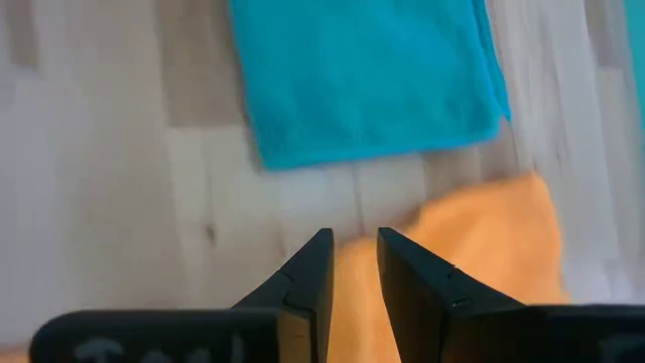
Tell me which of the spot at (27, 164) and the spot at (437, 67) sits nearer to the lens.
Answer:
The spot at (27, 164)
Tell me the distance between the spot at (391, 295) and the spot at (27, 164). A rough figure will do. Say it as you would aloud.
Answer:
Fifteen centimetres
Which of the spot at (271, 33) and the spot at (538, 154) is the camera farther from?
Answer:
The spot at (538, 154)
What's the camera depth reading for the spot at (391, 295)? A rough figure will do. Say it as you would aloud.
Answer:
Nine centimetres
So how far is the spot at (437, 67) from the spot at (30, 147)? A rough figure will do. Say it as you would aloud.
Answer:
Twenty centimetres
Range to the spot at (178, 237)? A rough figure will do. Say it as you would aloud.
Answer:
Fifteen centimetres
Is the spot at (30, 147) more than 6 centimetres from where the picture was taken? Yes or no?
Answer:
Yes
